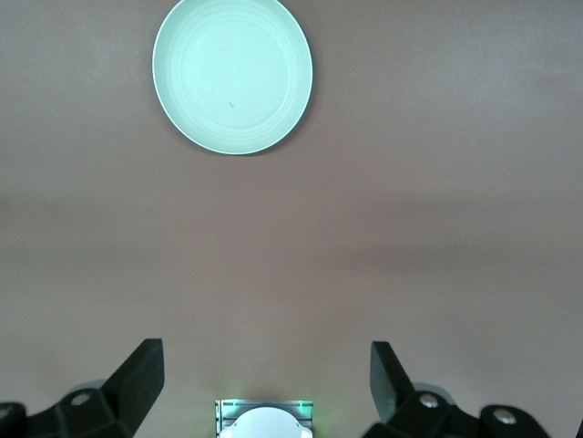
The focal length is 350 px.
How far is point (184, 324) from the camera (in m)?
0.647
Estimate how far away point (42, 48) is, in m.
0.505
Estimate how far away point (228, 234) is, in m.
0.596
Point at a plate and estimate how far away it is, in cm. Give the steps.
Pixel: (231, 59)
Endpoints: (153, 77), (311, 77)
Apparent size = 311 - 153 = 158 px
Physical size ≈ 22.6 cm
Distance = focal length * physical size / apparent size = 350 * 22.6 / 158 = 50.1 cm
